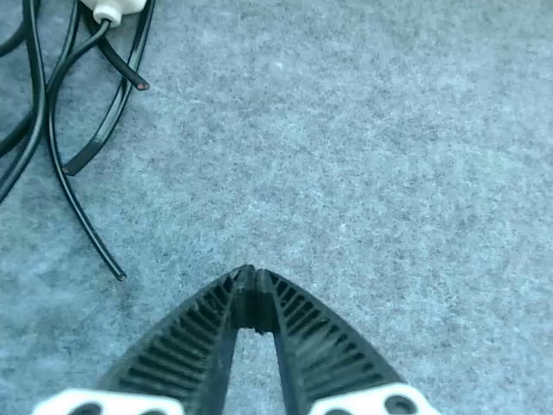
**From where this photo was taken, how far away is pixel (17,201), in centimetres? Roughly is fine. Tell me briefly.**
The depth of pixel (17,201) is 15 centimetres.

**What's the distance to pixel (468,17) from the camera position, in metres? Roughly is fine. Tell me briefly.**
The depth of pixel (468,17) is 0.21 metres.

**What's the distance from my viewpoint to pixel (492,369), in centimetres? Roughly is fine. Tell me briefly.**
The z-distance from the camera to pixel (492,369) is 15 centimetres.

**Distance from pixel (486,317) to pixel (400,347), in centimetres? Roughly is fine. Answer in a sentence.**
In the real scene, pixel (400,347) and pixel (486,317) are separated by 4 centimetres, point to point.

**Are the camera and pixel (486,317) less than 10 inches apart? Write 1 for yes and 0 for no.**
1

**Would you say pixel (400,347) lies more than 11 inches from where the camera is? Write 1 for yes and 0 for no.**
0

